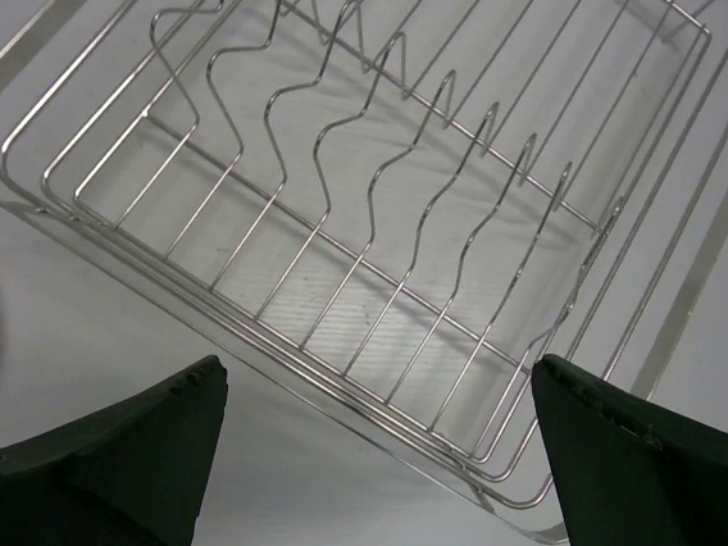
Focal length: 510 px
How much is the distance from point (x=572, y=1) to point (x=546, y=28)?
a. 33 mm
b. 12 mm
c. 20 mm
a.

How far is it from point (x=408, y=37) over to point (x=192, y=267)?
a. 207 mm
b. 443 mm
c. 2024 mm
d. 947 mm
a.

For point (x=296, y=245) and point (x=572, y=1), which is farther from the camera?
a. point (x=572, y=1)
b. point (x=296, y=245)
a.

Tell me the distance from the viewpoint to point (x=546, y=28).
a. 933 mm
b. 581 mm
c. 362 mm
c.

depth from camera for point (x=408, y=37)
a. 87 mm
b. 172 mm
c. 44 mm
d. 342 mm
d.

